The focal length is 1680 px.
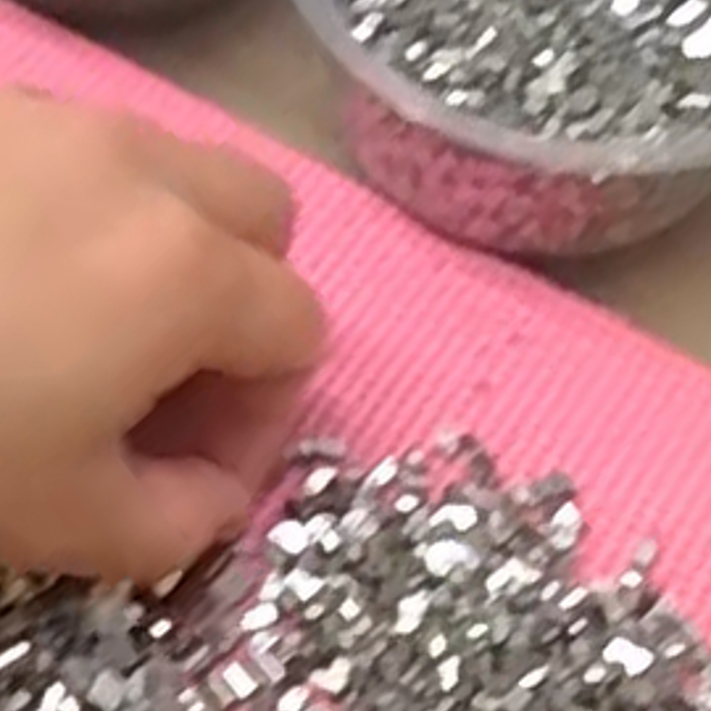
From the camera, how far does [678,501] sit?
1.096ft

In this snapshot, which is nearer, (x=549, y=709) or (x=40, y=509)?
(x=40, y=509)

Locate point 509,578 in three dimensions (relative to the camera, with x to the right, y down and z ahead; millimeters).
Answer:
(28, 41, 311)

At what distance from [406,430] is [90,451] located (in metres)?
0.091

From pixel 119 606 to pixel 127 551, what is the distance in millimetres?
24

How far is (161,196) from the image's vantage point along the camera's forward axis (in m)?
0.265

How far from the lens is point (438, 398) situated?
0.342 metres

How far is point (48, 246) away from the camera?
251 millimetres

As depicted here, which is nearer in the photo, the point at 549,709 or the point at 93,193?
the point at 93,193

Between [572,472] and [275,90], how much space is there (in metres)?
0.131

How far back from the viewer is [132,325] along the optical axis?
256 millimetres

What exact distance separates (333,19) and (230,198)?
0.069 meters

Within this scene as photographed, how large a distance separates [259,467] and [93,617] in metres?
0.042

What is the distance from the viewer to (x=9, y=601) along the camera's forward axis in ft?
0.948

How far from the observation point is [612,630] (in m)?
0.309

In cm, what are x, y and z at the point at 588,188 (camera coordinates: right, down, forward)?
(4.6, -3.3, 34.0)

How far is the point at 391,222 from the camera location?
363 millimetres

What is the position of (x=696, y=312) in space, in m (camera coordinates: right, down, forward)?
(0.075, -0.009, 0.379)

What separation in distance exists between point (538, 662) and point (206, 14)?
0.598ft

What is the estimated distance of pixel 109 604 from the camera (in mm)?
297
